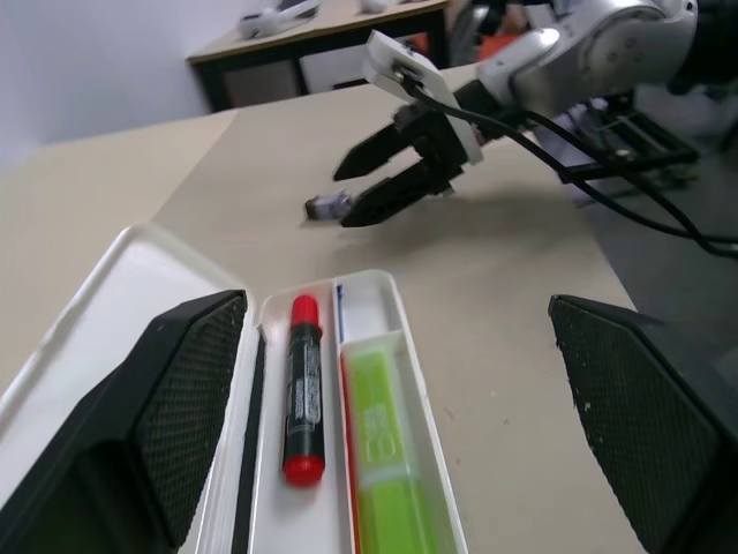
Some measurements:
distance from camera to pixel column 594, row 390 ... 0.084 meters
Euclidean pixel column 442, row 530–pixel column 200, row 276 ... 0.179 meters
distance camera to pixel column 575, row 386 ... 0.093 meters
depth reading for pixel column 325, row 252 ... 0.361 meters
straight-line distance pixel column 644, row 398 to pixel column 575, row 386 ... 0.024 meters
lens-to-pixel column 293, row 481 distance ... 0.201 meters
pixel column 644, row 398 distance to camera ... 0.069 meters
